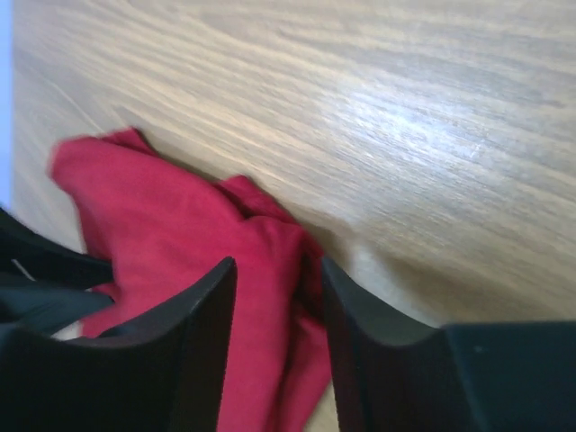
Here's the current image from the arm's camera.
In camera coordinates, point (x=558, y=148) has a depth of 113 mm.
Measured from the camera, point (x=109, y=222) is 274 mm away.
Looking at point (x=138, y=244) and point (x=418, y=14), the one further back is point (x=138, y=244).
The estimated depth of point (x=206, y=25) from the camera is 219 mm.
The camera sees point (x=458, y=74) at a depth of 130 mm.
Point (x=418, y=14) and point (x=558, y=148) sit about 71 mm from each other.
